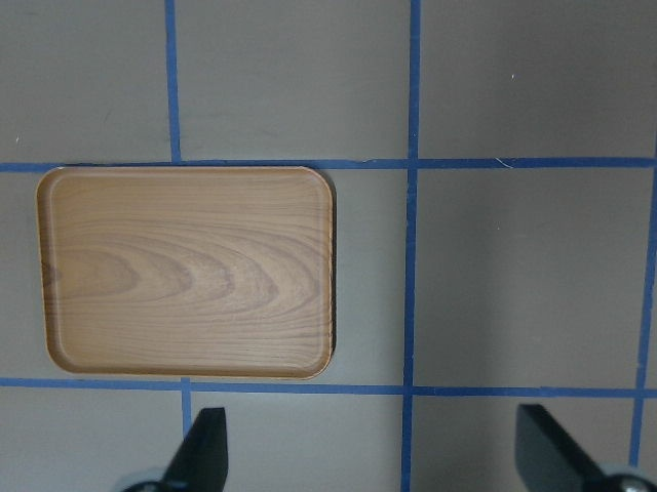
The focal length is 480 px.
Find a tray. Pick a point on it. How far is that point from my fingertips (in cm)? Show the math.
Where the fingertips would meet: pixel (368, 418), depth ≈ 16.0 cm
Tray: pixel (186, 272), depth ≈ 50.9 cm
Forward = object depth - fingertip depth = 50.9 - 16.0 = 34.9 cm
Right of the fingertips ≈ -16.7 cm
Down from the fingertips ≈ -3.1 cm
Total distance = √(forward² + right² + down²) = √(34.9² + (-16.7)² + (-3.1)²) = 38.8 cm
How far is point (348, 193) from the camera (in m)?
0.491
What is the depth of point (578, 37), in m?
0.461
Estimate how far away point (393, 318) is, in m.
0.505
